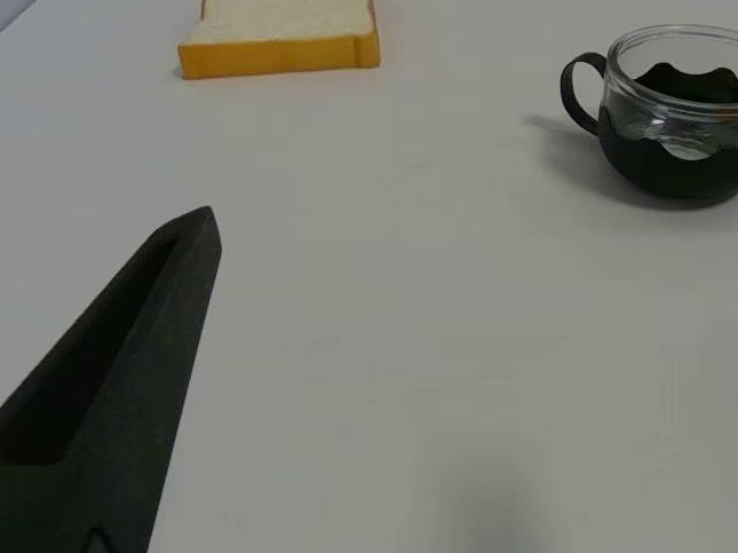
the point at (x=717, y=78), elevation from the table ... 3.4 centimeters
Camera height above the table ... 18.7 centimeters
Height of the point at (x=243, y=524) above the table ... 0.0 centimeters
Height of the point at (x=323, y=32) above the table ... 2.1 centimeters
